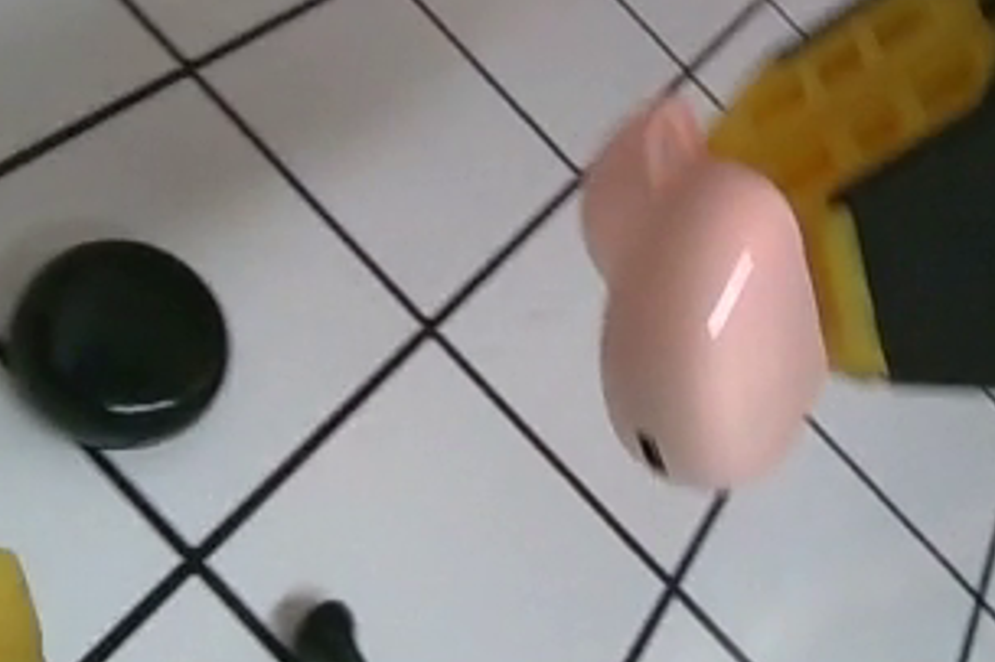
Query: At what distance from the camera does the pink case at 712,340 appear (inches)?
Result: 6.5 inches
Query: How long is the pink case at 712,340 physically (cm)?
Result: 5.6 centimeters
